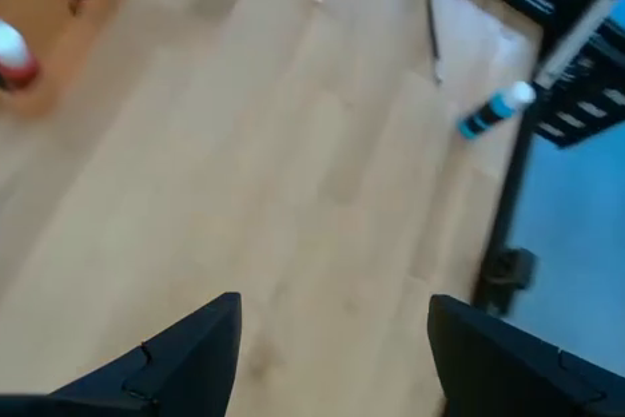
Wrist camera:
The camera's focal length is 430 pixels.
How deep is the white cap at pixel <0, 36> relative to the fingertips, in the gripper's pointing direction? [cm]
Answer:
28.7 centimetres
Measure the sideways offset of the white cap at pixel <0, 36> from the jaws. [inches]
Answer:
9.9 inches left
